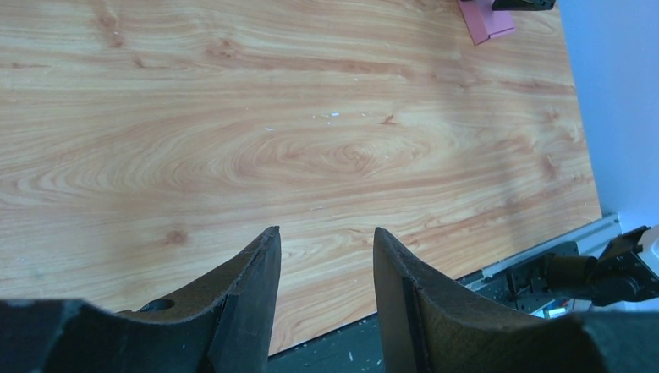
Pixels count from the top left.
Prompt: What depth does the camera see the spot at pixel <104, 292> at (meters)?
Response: 0.255m

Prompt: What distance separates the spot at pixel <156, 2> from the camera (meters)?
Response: 0.301m

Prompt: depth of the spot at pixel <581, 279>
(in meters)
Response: 0.488m

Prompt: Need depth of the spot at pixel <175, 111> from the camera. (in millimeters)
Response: 298mm

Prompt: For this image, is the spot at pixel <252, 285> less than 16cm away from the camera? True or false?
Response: True

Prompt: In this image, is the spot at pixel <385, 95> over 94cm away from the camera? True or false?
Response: False

